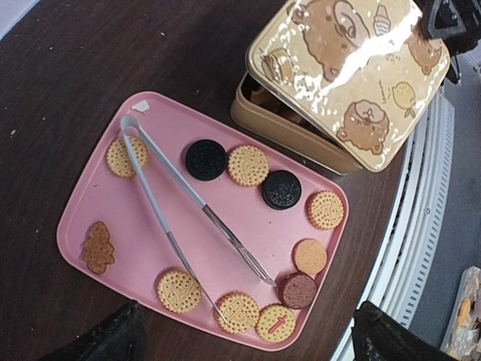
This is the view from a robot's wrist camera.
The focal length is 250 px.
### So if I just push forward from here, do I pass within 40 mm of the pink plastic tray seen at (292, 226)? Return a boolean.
False

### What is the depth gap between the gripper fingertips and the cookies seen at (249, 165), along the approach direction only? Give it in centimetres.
20.6 cm

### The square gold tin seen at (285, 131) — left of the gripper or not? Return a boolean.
False

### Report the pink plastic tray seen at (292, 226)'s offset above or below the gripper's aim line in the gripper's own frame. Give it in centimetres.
7.5 cm down

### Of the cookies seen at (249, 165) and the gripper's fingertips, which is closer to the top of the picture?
The cookies seen at (249, 165)

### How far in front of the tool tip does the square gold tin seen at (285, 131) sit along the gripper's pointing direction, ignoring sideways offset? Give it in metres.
0.212 m

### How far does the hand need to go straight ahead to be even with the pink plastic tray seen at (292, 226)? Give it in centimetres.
18.8 cm

